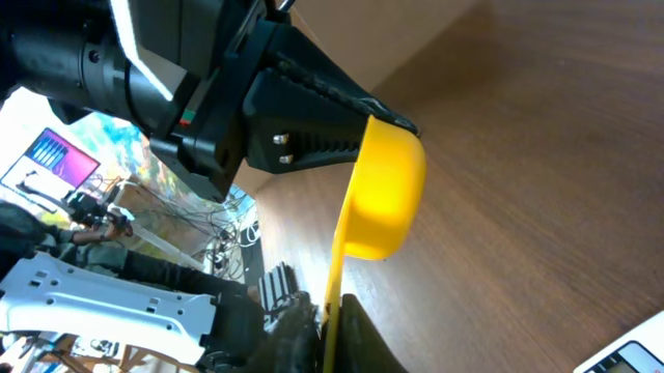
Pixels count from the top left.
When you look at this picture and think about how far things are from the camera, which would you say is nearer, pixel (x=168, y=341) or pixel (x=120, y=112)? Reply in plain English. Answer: Pixel (x=120, y=112) is closer to the camera.
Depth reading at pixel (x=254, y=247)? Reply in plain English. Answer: Roughly 237 cm.
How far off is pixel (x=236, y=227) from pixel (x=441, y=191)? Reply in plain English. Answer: They're about 241 cm apart.
